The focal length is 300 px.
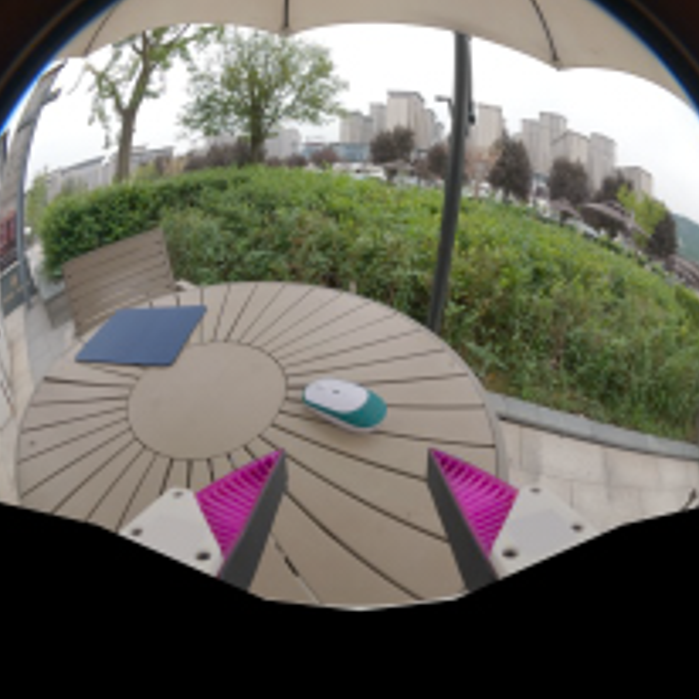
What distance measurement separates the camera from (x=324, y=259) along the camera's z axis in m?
1.853

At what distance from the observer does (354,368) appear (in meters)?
0.437

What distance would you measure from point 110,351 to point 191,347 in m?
0.177

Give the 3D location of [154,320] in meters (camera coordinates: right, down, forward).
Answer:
(-0.398, -0.056, 0.507)

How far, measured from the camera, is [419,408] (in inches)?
14.57

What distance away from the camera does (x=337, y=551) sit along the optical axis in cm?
21.4

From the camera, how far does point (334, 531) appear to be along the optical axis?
23.0 centimetres

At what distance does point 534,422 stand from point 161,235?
1996mm

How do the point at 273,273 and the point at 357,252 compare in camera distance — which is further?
the point at 273,273

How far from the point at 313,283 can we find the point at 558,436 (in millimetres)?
1804

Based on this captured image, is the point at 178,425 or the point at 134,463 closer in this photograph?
the point at 134,463

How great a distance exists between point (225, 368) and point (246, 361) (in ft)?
0.110

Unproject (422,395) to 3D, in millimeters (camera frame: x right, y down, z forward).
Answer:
(99, 62, 392)

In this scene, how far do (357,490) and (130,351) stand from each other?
0.438m

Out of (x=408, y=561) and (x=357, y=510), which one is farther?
(x=357, y=510)

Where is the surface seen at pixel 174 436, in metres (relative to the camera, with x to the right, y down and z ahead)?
(-0.207, 0.103, 0.296)

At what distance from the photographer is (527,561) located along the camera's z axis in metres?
0.055

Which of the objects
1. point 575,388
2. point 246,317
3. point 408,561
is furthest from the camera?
point 575,388

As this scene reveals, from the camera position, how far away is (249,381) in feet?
1.292

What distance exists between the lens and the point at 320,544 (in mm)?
218

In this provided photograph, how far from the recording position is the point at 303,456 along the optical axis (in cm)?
30.1

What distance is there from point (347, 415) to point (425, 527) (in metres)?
0.149

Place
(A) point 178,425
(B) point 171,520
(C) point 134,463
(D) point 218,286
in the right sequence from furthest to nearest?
(D) point 218,286 → (A) point 178,425 → (C) point 134,463 → (B) point 171,520
